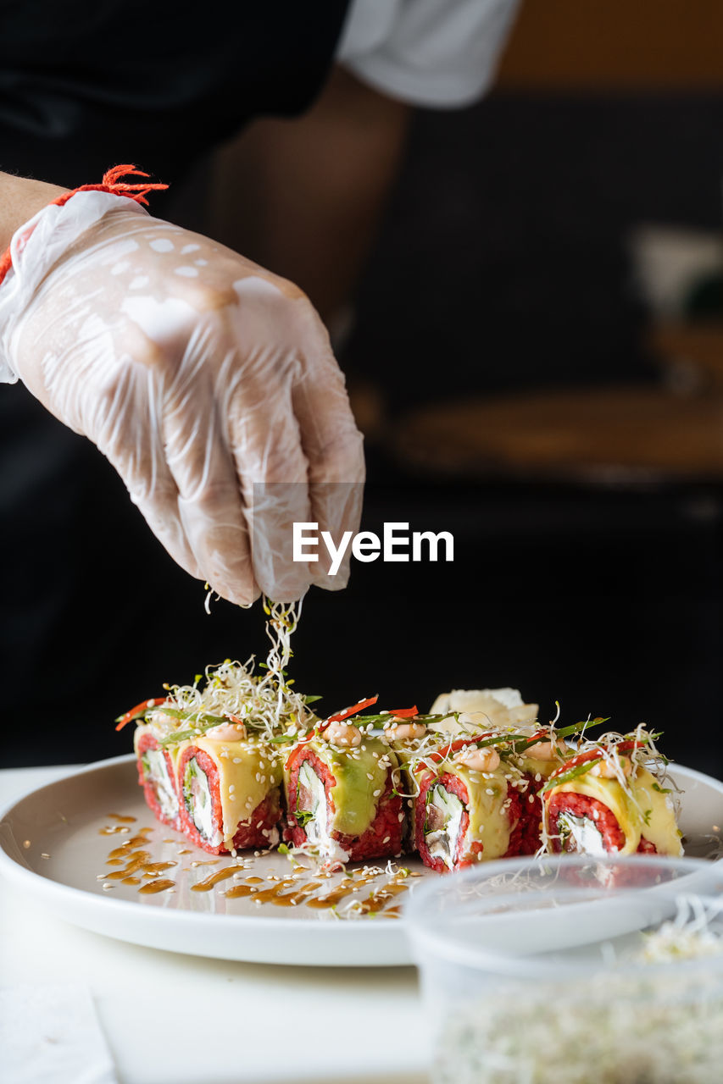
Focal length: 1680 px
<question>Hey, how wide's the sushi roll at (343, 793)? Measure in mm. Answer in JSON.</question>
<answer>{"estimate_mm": 45}</answer>
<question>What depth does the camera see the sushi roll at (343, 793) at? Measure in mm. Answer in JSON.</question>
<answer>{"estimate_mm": 514}</answer>
